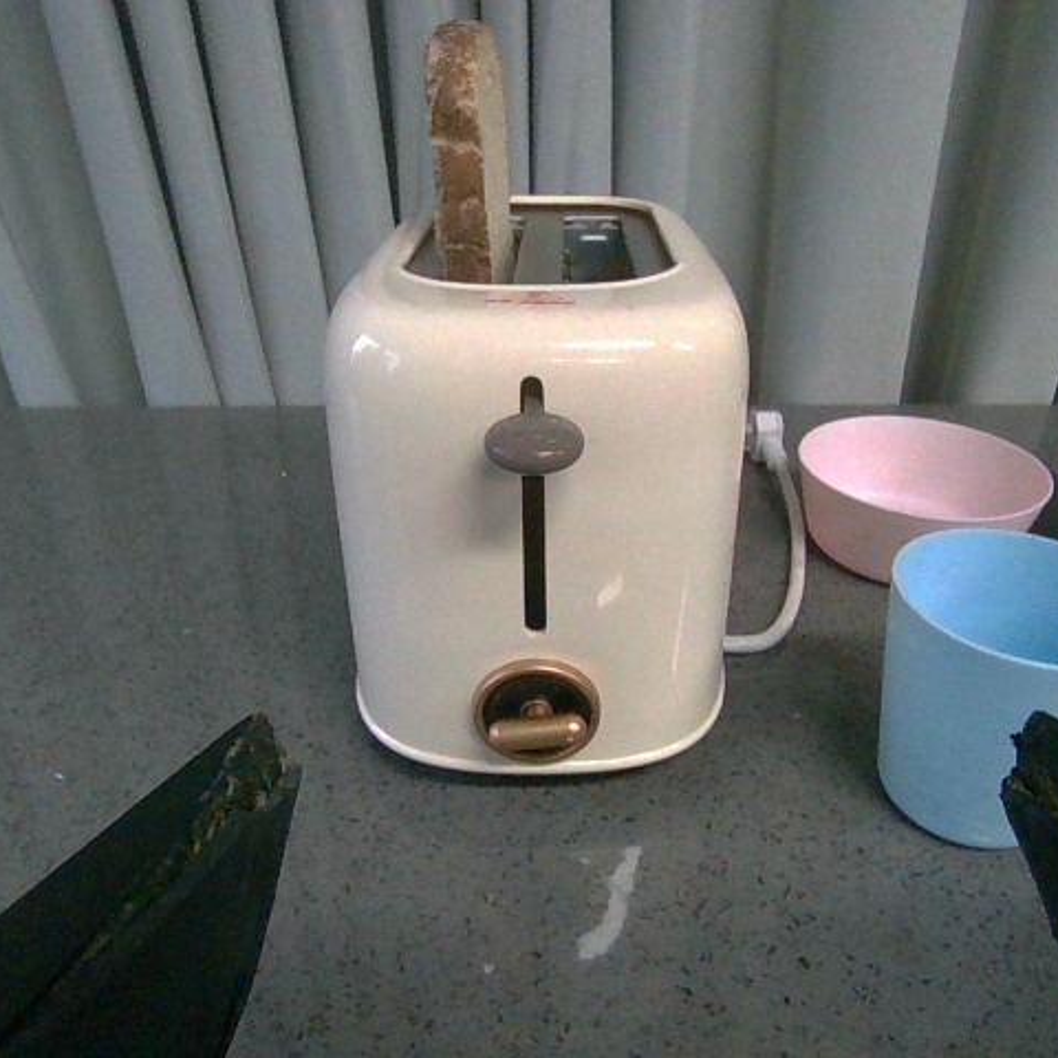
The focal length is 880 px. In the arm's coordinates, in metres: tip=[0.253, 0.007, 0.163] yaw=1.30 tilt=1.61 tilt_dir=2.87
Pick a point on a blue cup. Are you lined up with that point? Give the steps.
Blue cup: at (1015, 679)
Spot straight below the gripper: below the image
Error right in the image ≈ 0.117 m
Error up in the image ≈ 0.111 m
Image right, in the arm's axes = (cos(yaw), sin(yaw)) = (cos(1.30), sin(1.30)) = (0.267, 0.964)
Image up, in the arm's axes = (-sin(yaw), cos(yaw)) = (-0.964, 0.267)
Move = error right · image right + error up · image up = 0.117 · (0.267, 0.964) + 0.111 · (-0.964, 0.267) = (-0.076, 0.142) m
New position = tip + move = (0.253, 0.007) + (-0.076, 0.142) = (0.177, 0.149) m
Length of the move = √((-0.076)² + 0.142²) = 0.161 m
Lined up (within 0.02 m)? 0.161 ≥ 0.02, so no
